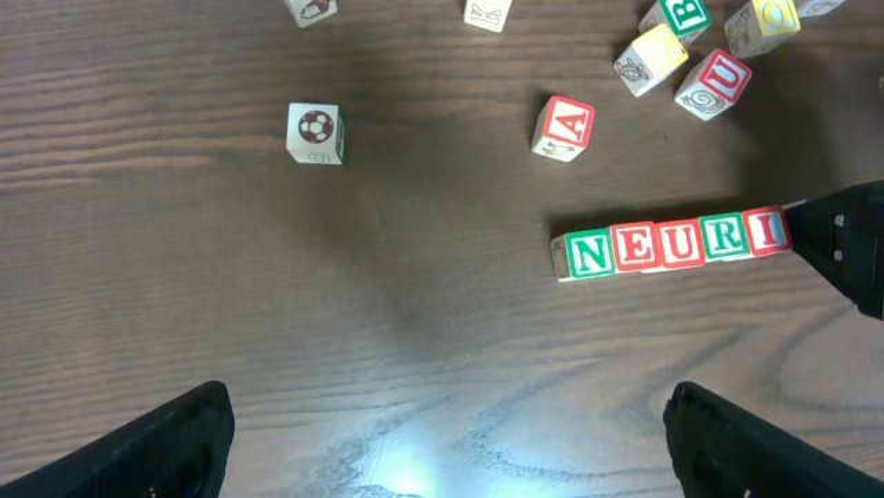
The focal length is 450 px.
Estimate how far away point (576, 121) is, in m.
0.290
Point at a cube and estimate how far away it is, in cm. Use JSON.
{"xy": [314, 139], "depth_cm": 27.6}
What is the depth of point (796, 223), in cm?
29.0
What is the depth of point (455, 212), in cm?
31.1
